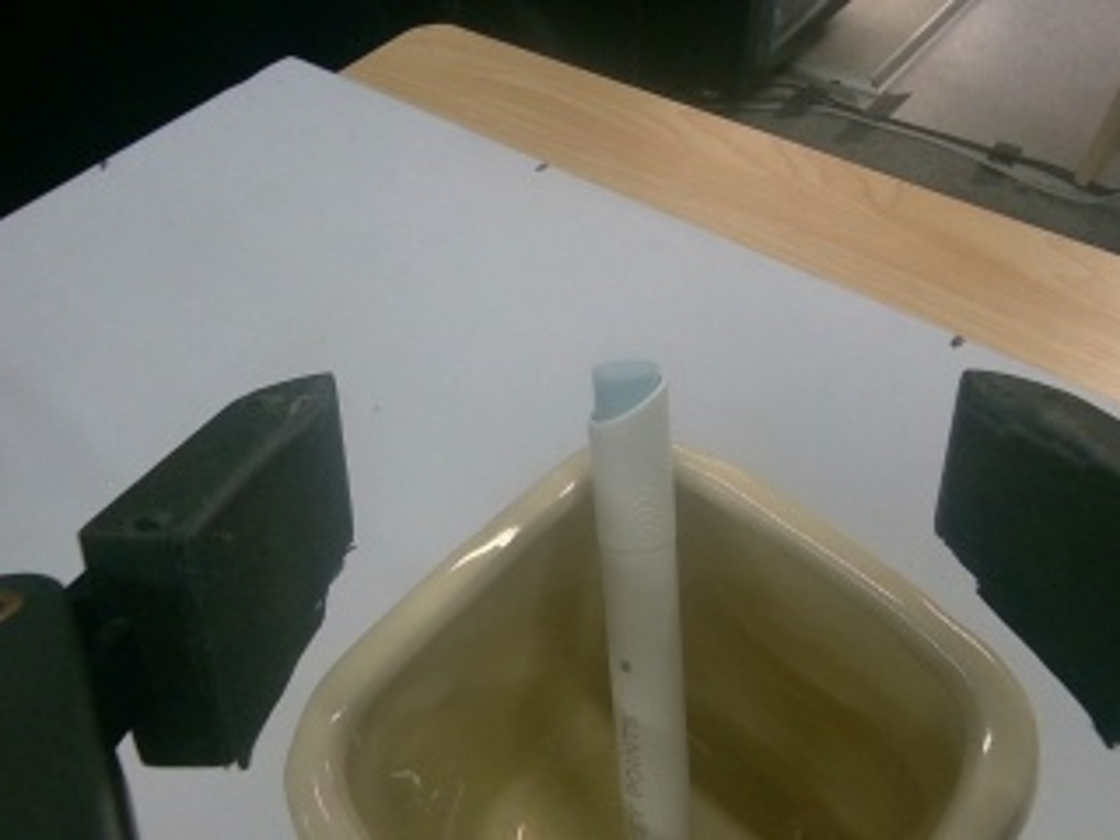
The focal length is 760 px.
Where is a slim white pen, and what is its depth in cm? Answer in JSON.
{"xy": [635, 593], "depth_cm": 12.1}
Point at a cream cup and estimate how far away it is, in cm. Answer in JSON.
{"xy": [883, 673], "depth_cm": 11.9}
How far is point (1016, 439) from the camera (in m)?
0.085
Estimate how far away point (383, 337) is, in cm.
29.8
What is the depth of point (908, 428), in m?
0.253
